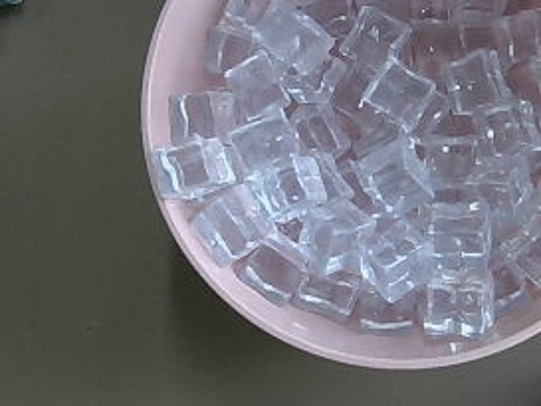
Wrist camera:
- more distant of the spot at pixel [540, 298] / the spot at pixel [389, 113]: The spot at pixel [389, 113]
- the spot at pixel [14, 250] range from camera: 18.2 inches
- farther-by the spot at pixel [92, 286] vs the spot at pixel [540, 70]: 2.9 inches
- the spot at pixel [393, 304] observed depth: 14.1 inches
